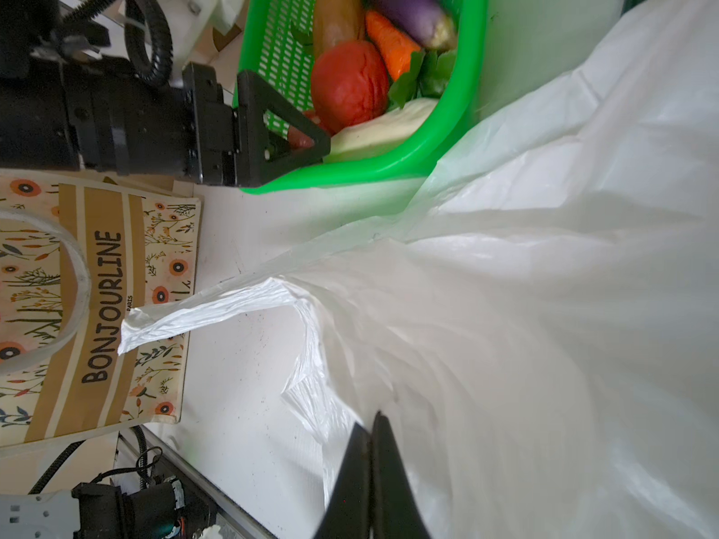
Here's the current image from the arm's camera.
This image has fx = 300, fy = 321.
Tell me the distance from the viewpoint to the point at (208,437). Use inches.
Answer: 17.8
how far away is the point at (57,111) from the camera in this shot
Use inches.
Answer: 6.3
what is distance of the point at (318,89) to the camera
Use inches.
Answer: 11.2
